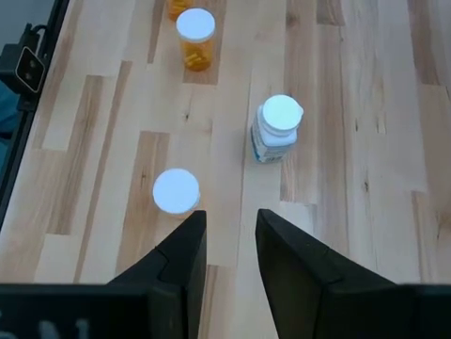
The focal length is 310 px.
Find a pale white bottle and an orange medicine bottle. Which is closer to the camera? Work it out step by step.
Pale white bottle: at (279, 114), depth: about 30.0 cm
Orange medicine bottle: at (195, 22), depth: about 35.7 cm
Depths: 30.0 < 35.7
Closer to the camera: pale white bottle
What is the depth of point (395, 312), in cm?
4.0
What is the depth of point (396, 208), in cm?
35.4
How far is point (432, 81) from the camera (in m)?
0.404
